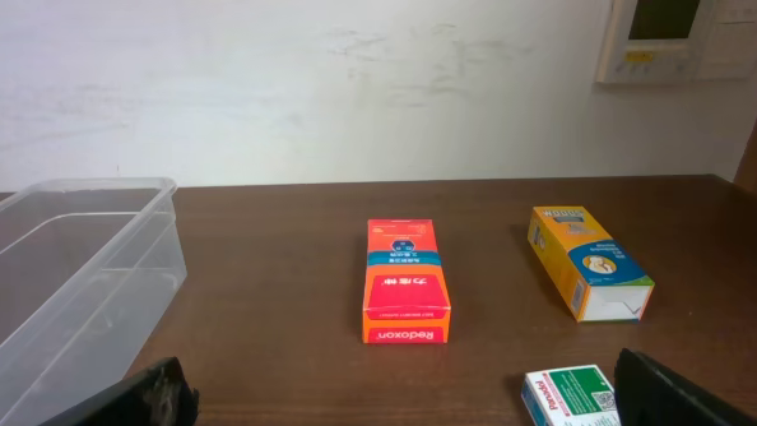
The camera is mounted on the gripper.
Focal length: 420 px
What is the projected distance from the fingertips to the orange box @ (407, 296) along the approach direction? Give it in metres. To be level with the orange box @ (407, 296), the gripper must still advance 0.205 m.
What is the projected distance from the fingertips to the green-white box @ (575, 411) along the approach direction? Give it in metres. To be level with the green-white box @ (575, 411), the gripper must still advance 0.113 m.
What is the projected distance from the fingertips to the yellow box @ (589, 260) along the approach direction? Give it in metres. To be level with the yellow box @ (589, 260), the gripper must still advance 0.249 m.
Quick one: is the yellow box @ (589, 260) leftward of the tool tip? no
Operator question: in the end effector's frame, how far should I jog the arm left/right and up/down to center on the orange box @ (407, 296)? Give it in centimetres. To center the orange box @ (407, 296) on the tool axis, the gripper moves 1.7 cm right and 11.5 cm down.
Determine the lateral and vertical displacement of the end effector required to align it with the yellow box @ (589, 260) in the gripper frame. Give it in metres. In the gripper's frame, pointing the fingers straight at the yellow box @ (589, 260) calls for a shift of 0.180 m right and 0.106 m down.
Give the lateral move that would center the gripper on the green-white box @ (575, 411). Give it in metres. Seen from the wrist camera, the green-white box @ (575, 411) is offset from the fingertips by 0.118 m right.
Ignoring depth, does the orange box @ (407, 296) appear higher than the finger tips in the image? Yes.
